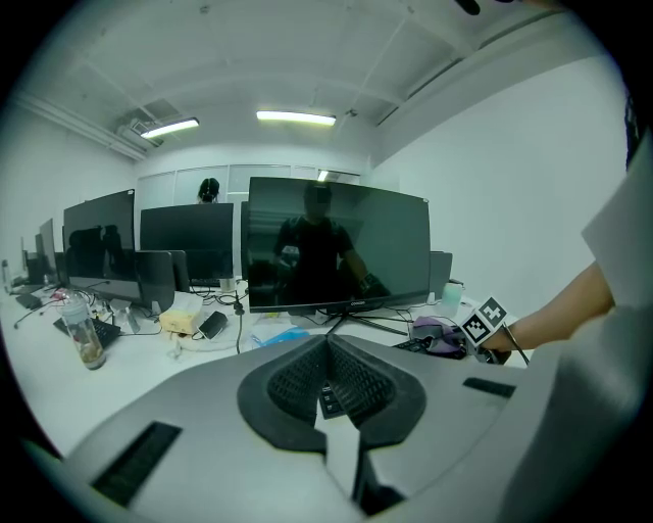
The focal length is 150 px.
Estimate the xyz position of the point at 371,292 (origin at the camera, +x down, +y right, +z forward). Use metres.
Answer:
(0.104, 0.139, 0.470)

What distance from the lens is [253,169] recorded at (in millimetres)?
2617

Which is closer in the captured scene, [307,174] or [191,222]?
[191,222]

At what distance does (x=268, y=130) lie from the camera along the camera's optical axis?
2460 millimetres

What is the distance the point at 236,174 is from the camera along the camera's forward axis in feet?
8.41

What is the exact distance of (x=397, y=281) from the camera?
495 mm

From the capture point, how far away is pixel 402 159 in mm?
2193

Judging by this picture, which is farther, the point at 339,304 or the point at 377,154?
the point at 377,154

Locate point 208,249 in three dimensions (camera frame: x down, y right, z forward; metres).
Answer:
(-0.051, -0.615, 0.685)

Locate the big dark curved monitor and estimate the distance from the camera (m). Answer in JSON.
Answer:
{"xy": [336, 246], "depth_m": 0.434}

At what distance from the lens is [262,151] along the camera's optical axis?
2.55 metres

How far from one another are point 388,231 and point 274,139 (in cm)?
333.4

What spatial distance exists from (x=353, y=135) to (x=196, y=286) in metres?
3.79

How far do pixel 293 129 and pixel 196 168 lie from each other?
7.029 feet

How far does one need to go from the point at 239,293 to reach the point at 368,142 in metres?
3.80

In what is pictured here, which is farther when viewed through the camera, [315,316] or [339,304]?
[315,316]

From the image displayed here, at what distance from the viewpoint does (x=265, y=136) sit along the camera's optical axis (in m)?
2.48

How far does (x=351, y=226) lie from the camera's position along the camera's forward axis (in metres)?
0.44
